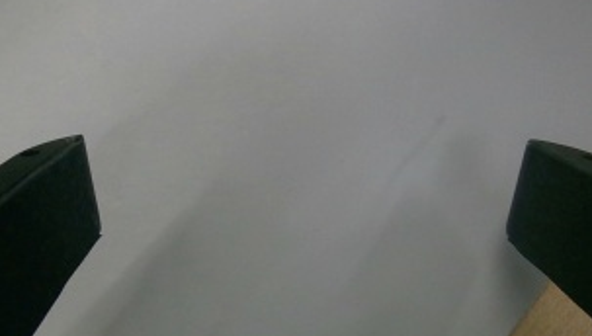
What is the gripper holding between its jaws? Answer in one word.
Nothing
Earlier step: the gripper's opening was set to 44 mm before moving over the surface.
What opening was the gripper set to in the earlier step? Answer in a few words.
44 mm
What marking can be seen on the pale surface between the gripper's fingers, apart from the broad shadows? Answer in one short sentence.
There is a faint, thin dark streak on it.
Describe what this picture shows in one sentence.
Two dark gripper fingers are spread apart over a plain light grey surface with soft shadows, and a piece of something tan and wood-like shows in the bottom right corner.
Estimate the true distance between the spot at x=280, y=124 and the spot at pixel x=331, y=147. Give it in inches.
0.7 inches
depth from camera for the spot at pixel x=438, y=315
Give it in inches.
4.2 inches
